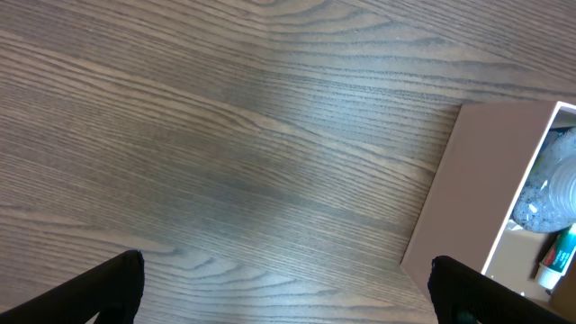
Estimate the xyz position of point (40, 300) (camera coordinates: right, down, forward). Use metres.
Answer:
(-0.053, 0.029, 0.062)

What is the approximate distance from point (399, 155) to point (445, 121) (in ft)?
0.185

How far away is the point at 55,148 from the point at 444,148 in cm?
39.0

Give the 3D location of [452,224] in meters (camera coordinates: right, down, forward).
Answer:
(0.143, 0.054, 0.255)

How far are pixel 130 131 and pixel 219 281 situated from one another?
0.181 metres

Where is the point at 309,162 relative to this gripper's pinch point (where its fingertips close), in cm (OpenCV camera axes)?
(2.1, -3.4, 20.1)

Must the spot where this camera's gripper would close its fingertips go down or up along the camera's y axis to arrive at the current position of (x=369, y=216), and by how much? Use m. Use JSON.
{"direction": "down", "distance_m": 0.023}

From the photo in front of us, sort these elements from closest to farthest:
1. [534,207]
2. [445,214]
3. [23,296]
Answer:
1. [534,207]
2. [445,214]
3. [23,296]

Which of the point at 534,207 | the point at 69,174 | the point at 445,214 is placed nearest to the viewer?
the point at 534,207

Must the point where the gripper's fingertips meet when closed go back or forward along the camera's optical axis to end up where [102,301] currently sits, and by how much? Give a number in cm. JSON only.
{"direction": "back", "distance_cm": 2.1}

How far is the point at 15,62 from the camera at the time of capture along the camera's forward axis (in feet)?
0.887

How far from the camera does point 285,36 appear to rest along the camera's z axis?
0.274m

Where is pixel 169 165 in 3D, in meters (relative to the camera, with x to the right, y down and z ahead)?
(-0.120, 0.002, 0.292)

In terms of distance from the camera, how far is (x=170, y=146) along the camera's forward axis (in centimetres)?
28.9

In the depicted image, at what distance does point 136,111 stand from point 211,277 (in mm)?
189

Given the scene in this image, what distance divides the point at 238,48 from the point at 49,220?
26.1cm

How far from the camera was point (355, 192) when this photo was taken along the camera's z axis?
0.304 meters

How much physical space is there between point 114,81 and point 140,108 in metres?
0.034

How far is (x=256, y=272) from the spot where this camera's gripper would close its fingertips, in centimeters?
23.9

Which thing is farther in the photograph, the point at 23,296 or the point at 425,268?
the point at 23,296

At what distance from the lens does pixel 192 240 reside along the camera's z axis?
307 mm

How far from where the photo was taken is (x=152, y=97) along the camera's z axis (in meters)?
0.280

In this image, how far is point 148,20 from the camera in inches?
10.53

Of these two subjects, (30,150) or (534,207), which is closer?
(534,207)

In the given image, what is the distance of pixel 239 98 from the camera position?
0.928 ft

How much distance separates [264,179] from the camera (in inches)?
11.73

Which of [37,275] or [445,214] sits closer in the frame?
[445,214]
